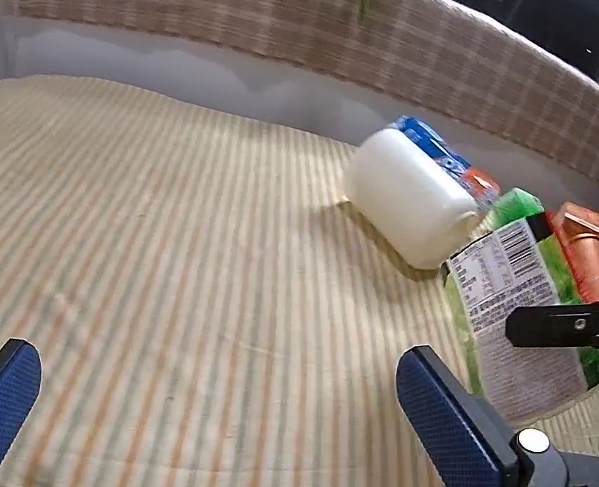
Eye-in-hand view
What's the distance from my viewpoint to the point at x=249, y=286?
(A) 26.1 cm
(B) 55.8 cm
A
Straight-line distance, the point at x=100, y=429 to the point at x=472, y=46?
(A) 50.8 cm
(B) 27.6 cm
A
What distance separates the point at x=207, y=189 from the camera?
(A) 64.5 cm
(B) 32.2 cm
(C) 129.0 cm
B
Report the depth value at the point at x=472, y=46.
(A) 12.3 cm
(B) 84.0 cm
(C) 23.3 cm
(D) 44.2 cm
D
